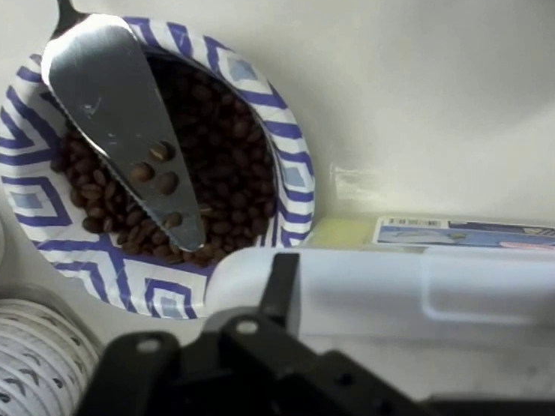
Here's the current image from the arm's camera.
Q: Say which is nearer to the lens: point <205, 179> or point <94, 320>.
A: Point <205, 179>.
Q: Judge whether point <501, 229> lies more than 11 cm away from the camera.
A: Yes.
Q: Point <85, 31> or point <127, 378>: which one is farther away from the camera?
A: Point <85, 31>.
